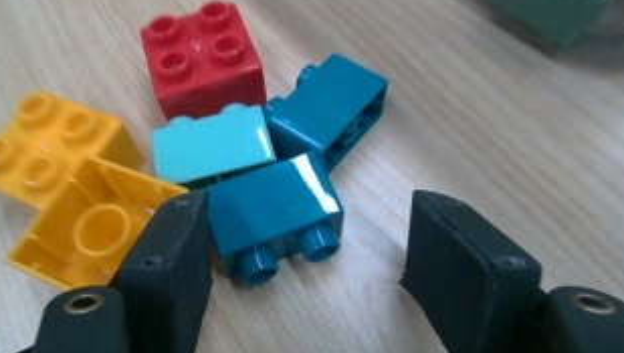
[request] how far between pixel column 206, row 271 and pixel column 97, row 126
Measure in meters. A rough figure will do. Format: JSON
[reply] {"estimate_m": 0.06}
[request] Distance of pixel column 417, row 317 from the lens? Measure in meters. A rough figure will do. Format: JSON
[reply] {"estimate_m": 0.11}
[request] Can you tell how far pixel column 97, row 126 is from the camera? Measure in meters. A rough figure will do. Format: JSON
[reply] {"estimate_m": 0.12}
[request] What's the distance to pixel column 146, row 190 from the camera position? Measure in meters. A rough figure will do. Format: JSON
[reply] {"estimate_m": 0.10}
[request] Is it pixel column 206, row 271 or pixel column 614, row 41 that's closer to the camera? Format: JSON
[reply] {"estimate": "pixel column 206, row 271"}
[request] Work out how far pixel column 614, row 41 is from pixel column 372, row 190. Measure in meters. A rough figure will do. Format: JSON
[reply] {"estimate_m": 0.09}
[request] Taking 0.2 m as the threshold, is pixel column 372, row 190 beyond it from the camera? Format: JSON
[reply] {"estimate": false}
